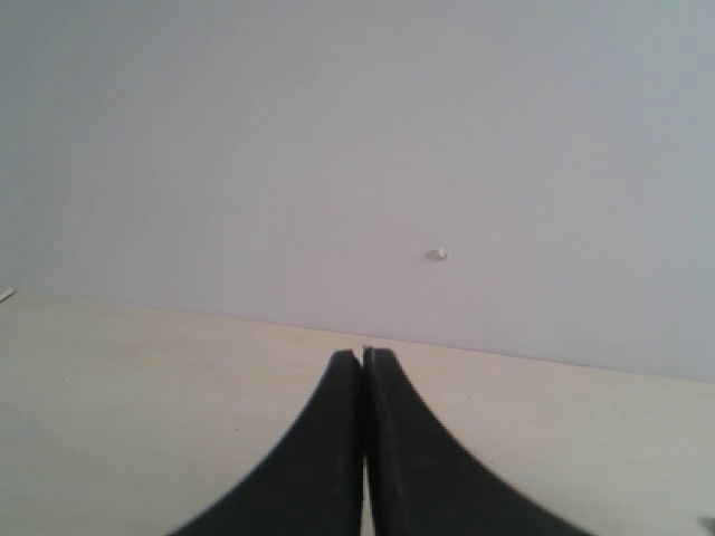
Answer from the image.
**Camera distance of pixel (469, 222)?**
66.9 cm

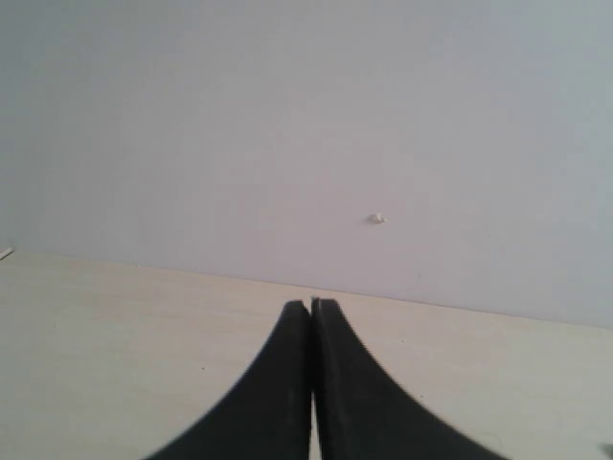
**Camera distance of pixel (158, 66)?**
59.6 cm

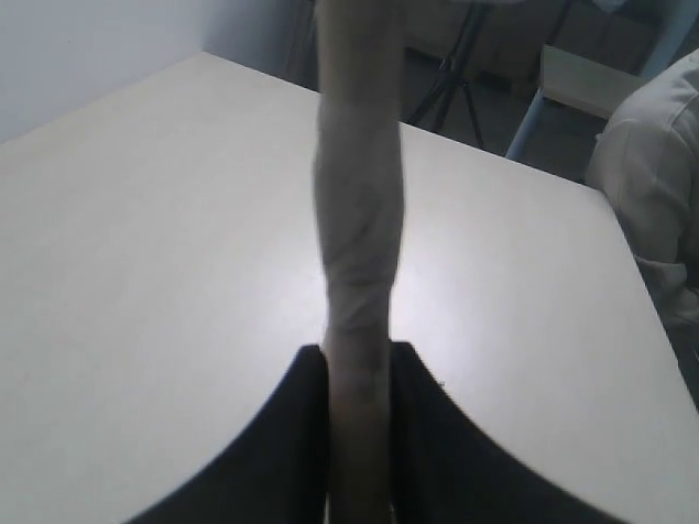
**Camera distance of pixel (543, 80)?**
149.9 cm

